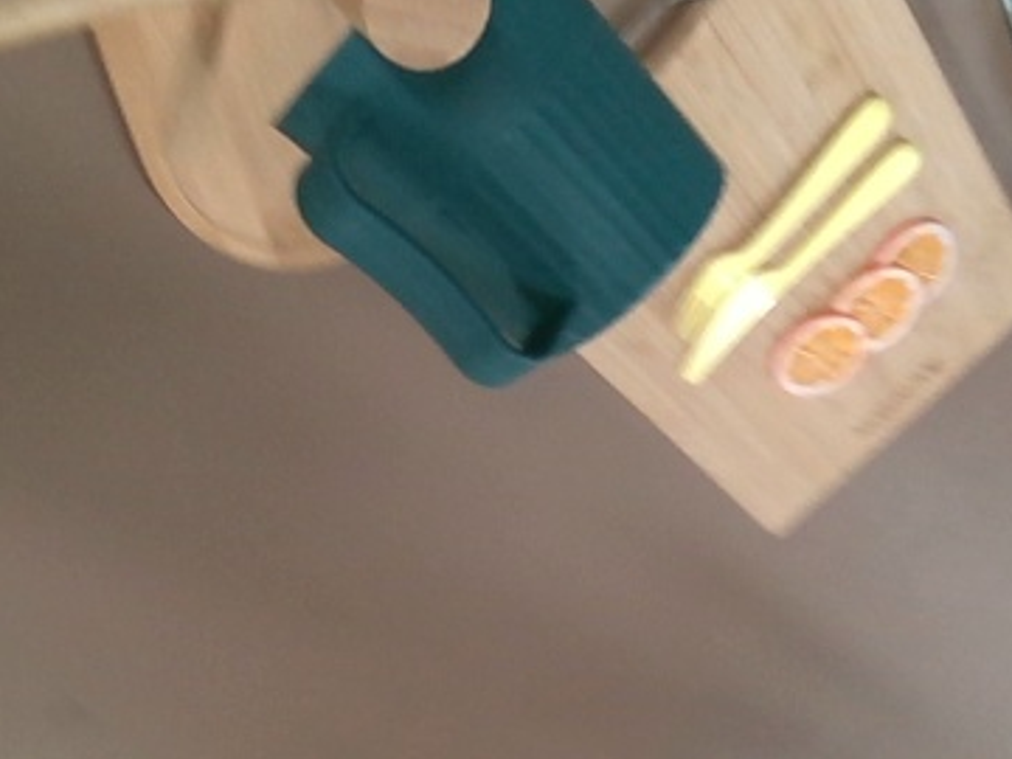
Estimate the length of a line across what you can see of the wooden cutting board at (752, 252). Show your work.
Real size ~ 23.9 cm
Edges: (610, 384), (943, 77)
Apparent size = sqrt((943 - 610)**2 + (384 - 77)**2) = 453 px
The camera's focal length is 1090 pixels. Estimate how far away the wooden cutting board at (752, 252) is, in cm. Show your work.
Depth = focal length * real size / apparent size = 1090 * 23.9 / 453 = 57.5 cm
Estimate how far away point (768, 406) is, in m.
0.672
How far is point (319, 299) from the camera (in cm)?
54.1
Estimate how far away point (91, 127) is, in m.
0.458
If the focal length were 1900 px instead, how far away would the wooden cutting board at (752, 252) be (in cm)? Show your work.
Depth = focal length * real size / apparent size = 1900 * 23.9 / 453 = 100.2 cm
